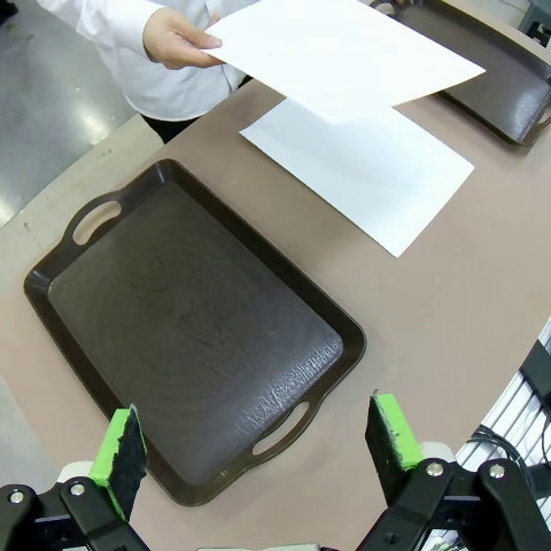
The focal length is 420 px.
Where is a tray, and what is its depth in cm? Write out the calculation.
Location: (179, 316)
Edge pixels: (102, 409), (269, 243)
Span in the image = sqrt((269 - 102)^2 + (409 - 243)^2) = 235 px
True span ≈ 29.1 cm
Distance = focal length * true span / span in the image = 420 * 29.1 / 235 = 52.0 cm
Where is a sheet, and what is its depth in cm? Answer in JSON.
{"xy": [375, 167], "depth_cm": 56.3}
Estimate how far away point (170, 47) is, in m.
0.423
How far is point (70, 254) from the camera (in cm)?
57.0
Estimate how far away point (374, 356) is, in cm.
47.2
